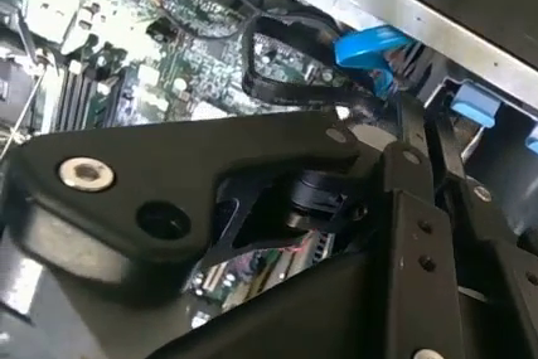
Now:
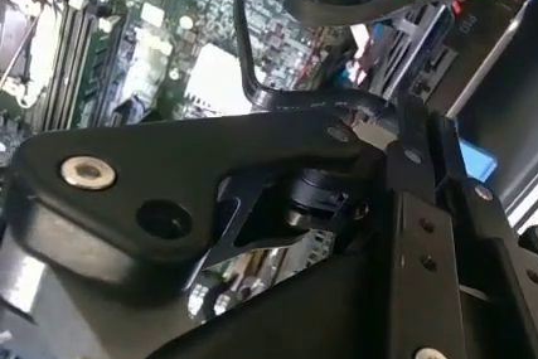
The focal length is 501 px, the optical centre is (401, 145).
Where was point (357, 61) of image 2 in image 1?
hidden
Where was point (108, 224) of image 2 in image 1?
on the gripper
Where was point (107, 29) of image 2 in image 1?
[106, 92]
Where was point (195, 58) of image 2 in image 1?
[191, 114]
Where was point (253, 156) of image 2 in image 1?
on the gripper
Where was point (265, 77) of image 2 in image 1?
hidden
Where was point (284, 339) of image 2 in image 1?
on the gripper
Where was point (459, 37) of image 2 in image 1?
hidden
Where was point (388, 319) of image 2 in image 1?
on the gripper
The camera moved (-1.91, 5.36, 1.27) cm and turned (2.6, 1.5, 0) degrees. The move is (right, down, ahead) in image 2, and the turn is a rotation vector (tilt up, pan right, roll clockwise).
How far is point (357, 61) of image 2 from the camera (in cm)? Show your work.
In image 1: hidden, so can't triangulate
Depth by eye ≈ 27.6 cm
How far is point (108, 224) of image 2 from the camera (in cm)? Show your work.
In image 1: it moves with the camera, so can't triangulate
Depth by eye ≈ 6.4 cm
